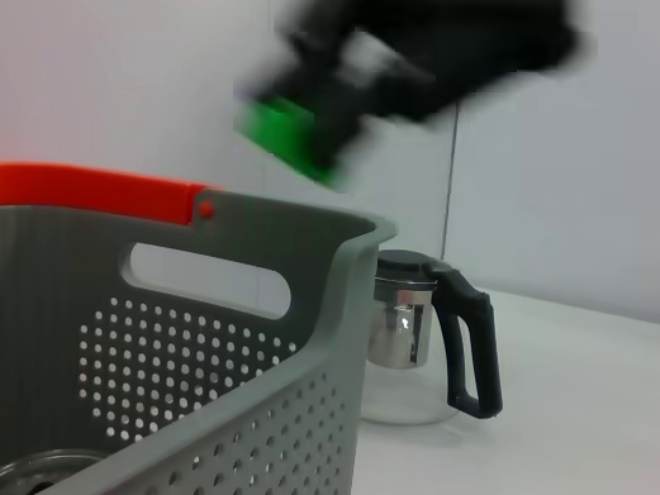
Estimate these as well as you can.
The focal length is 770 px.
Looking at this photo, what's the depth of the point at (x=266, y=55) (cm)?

63.6 centimeters

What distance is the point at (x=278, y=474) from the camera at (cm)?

28.0 centimeters

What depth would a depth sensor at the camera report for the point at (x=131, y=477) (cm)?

19.7 centimeters

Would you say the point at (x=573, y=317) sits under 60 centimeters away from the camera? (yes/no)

No

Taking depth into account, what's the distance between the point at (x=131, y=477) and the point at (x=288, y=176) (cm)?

50.9 centimeters

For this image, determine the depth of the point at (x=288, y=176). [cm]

69.1 centimeters

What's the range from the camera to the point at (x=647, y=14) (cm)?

84.6 centimeters

